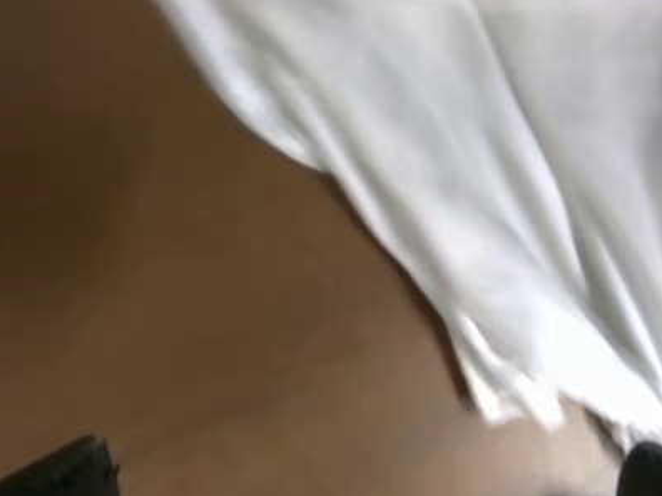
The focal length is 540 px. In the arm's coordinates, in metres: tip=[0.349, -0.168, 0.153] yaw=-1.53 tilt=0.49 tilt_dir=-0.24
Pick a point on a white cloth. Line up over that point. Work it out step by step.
White cloth: pixel (607, 139)
Spot straight below the gripper: (316, 356)
Offset right in the picture ~ 0.152 m
Offset up in the picture ~ 0.111 m
Picture right, in the arm's axes = (cos(yaw), sin(yaw)) = (cos(-1.53), sin(-1.53)) = (0.041, -0.999)
Picture up, in the arm's axes = (-sin(yaw), cos(yaw)) = (0.999, 0.041)
Move = offset right * picture right + offset up * picture up = 0.152 * (0.041, -0.999) + 0.111 * (0.999, 0.041) = (0.117, -0.147) m
Target = tip + move = (0.349, -0.168) + (0.117, -0.147) = (0.466, -0.315) m
Distance to move = sqrt(0.117**2 + (-0.147)**2) = 0.188 m
Lined up before the move (within 0.02 m)? 0.188 >= 0.02, so no
